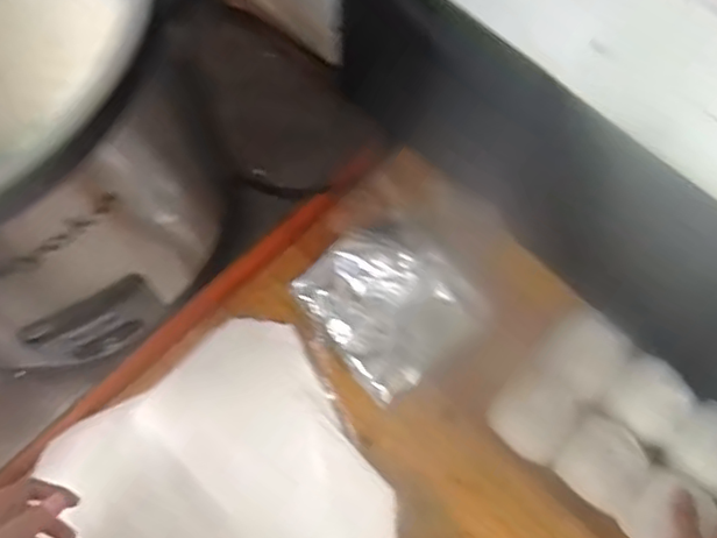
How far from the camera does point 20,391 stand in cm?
68.5

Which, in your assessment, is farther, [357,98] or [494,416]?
[357,98]

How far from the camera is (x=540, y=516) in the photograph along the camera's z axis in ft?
2.274

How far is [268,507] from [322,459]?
7.1 centimetres

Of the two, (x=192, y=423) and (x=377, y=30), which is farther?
(x=377, y=30)

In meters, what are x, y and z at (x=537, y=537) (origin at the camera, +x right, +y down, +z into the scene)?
(0.174, 0.261, 0.688)

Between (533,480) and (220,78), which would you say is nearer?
(533,480)

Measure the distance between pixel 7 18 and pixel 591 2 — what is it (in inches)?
19.58

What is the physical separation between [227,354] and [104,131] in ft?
1.106

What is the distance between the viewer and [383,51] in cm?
83.4

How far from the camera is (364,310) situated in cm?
76.3

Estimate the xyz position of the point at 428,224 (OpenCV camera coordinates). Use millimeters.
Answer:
(83, -53, 831)

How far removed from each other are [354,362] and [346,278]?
0.091 meters

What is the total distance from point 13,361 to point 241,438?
0.230 metres

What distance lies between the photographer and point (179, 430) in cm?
72.0

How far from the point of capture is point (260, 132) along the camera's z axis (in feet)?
2.613

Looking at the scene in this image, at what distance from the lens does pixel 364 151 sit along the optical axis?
2.751ft

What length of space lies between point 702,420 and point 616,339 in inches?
4.48

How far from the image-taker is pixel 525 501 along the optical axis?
0.698 m

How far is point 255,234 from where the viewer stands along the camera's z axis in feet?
2.504

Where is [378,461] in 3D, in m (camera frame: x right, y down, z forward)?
(0.021, 0.198, 0.725)
